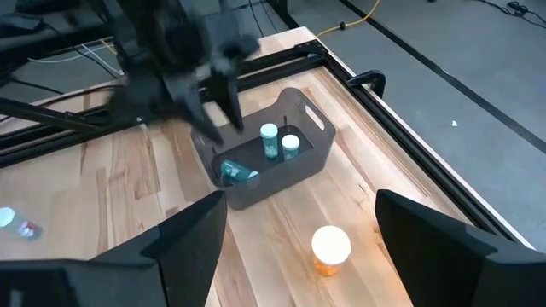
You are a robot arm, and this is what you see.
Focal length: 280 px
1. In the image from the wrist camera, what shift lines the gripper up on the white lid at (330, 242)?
1.9 in right; 6.1 in down
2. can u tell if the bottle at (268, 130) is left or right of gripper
Left
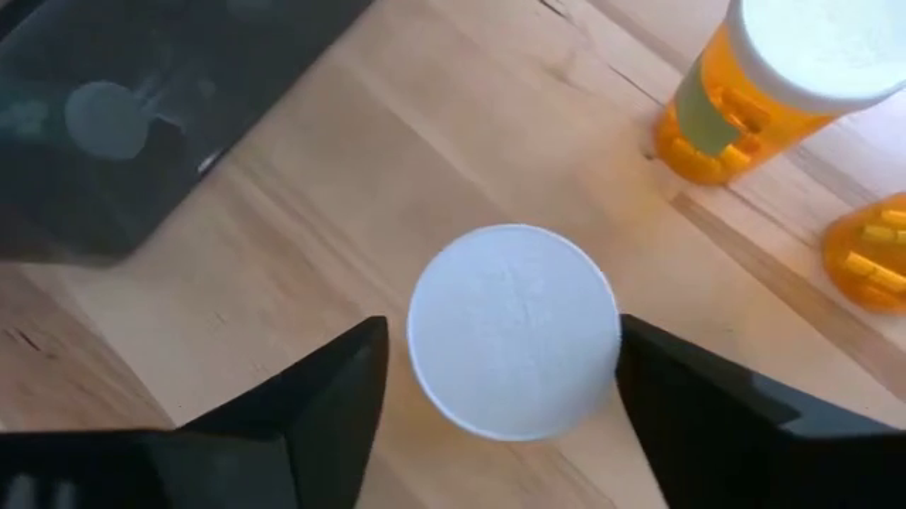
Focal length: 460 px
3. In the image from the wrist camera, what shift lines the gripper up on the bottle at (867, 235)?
4.7 in right; 0.4 in up
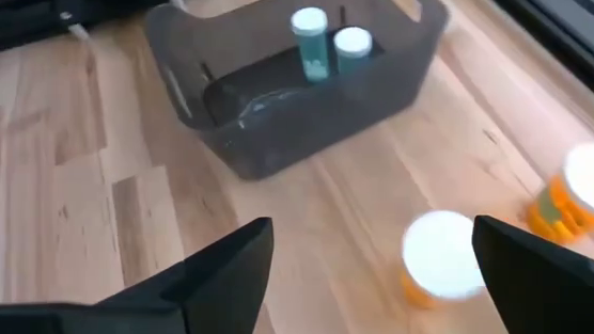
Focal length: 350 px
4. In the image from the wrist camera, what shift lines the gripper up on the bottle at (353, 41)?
0.2 in left; 2.2 in up
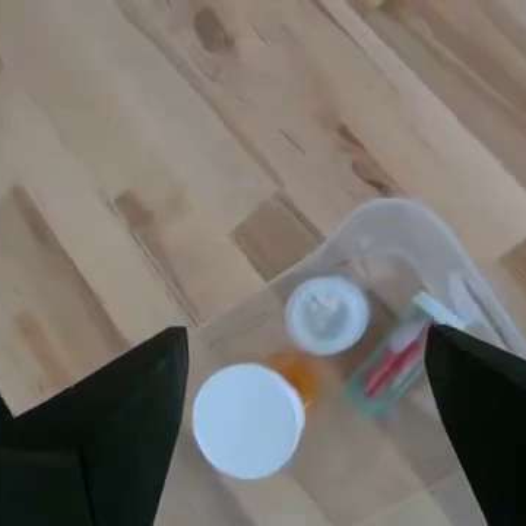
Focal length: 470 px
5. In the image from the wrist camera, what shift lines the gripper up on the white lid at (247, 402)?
0.8 in left; 2.3 in down
